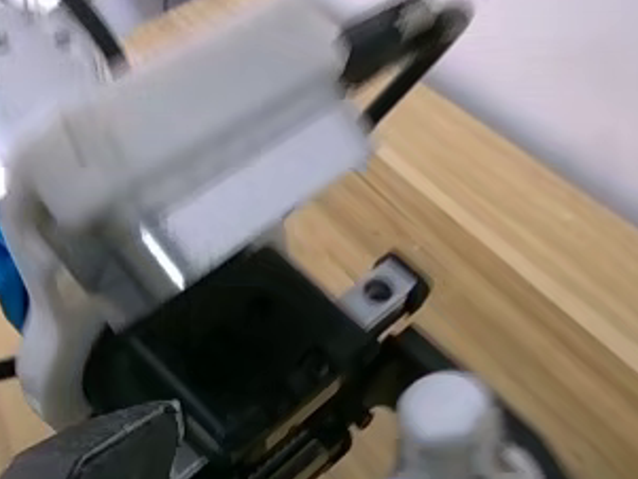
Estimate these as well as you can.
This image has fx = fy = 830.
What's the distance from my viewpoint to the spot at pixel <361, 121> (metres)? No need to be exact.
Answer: 0.12
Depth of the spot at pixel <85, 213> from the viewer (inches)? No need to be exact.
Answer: 4
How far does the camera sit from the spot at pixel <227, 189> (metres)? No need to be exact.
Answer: 0.11
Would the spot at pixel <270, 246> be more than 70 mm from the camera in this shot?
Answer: yes
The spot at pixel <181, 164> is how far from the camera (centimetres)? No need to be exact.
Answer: 11
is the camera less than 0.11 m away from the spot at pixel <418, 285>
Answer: no
